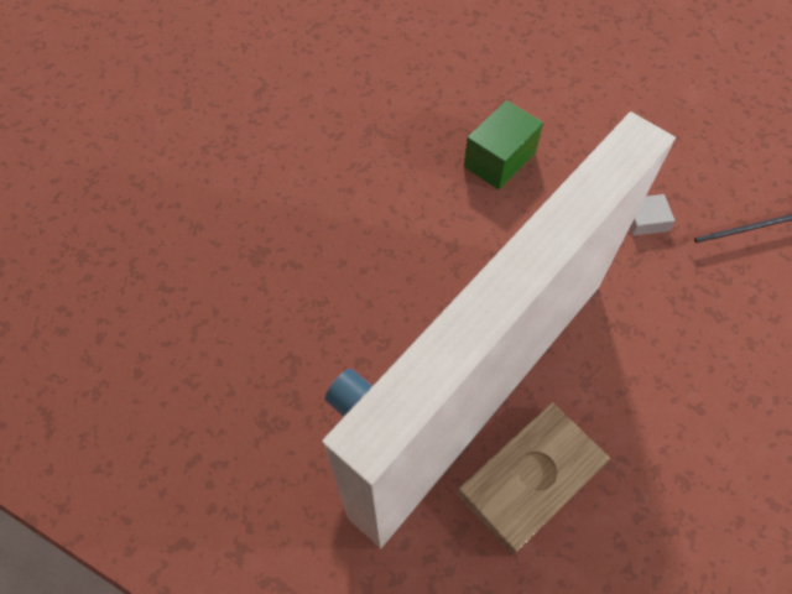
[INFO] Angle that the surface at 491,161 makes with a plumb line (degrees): 1
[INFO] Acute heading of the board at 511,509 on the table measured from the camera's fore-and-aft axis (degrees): 49
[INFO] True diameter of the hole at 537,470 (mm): 18
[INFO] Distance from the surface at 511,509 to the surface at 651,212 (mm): 184
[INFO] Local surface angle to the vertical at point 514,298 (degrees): 90
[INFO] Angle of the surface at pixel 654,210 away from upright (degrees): 90
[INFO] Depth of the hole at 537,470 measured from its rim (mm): 4
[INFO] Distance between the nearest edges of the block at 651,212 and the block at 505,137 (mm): 61
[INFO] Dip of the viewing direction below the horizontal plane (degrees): 62
